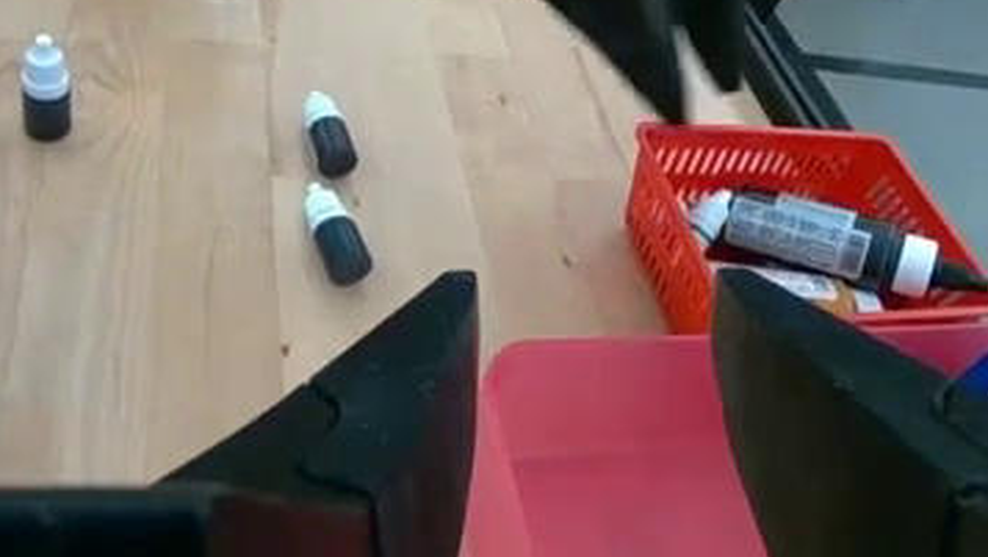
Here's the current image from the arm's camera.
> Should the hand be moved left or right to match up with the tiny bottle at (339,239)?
left
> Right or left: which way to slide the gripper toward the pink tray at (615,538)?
right
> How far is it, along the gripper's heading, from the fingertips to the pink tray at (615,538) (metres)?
0.161
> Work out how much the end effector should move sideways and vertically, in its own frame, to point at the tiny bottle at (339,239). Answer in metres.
left 0.079, down 0.108
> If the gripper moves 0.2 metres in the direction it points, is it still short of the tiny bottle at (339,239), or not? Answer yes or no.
Yes.
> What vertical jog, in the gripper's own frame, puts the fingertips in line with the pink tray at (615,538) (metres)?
down 0.192
